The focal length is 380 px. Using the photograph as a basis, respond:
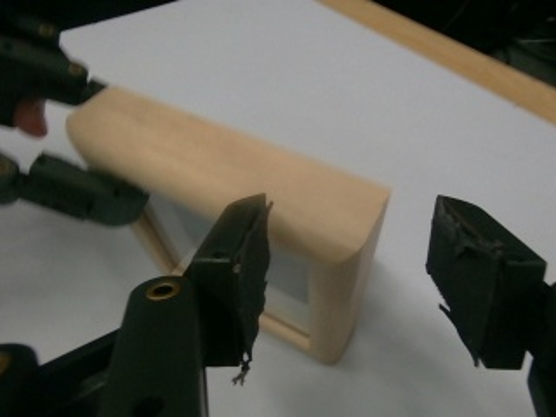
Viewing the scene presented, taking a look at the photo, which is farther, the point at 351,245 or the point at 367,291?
the point at 367,291

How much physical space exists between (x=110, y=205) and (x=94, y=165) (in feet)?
0.057

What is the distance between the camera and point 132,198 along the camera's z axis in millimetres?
158

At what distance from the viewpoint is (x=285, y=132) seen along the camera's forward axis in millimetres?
325

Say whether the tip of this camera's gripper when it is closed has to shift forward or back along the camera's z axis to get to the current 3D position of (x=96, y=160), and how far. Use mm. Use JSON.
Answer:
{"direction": "forward", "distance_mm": 43}

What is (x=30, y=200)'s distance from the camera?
0.151 m

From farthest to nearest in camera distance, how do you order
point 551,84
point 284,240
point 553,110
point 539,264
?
point 551,84
point 553,110
point 284,240
point 539,264

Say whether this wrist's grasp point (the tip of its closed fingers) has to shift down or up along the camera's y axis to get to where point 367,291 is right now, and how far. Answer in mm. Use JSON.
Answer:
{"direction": "down", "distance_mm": 42}

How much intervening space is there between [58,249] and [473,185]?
0.298 meters

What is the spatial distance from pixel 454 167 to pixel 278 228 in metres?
0.232

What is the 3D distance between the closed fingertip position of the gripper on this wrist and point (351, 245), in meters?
0.010

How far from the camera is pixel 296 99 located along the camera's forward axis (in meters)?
0.354

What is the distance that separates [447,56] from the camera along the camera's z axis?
1.429 feet

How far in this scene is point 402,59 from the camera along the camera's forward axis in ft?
1.293

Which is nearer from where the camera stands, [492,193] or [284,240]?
[284,240]

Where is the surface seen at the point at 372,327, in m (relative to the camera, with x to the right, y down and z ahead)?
(0.055, 0.069, 0.213)

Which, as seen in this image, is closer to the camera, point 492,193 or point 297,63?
point 492,193

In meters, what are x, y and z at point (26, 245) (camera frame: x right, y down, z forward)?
(-0.164, 0.025, 0.262)

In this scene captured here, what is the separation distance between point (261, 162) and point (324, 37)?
35.0 cm

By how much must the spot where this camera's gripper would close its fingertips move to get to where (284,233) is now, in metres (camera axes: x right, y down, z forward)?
(-0.017, -0.001, -0.001)

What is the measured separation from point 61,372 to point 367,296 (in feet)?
0.609

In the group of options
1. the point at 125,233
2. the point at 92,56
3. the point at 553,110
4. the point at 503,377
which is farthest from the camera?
the point at 92,56

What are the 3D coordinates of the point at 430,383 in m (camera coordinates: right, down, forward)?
(0.081, 0.092, 0.192)

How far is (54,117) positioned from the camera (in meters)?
0.345

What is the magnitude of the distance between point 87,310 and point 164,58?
0.908 ft

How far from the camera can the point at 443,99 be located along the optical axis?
348mm

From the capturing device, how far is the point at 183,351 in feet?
0.186
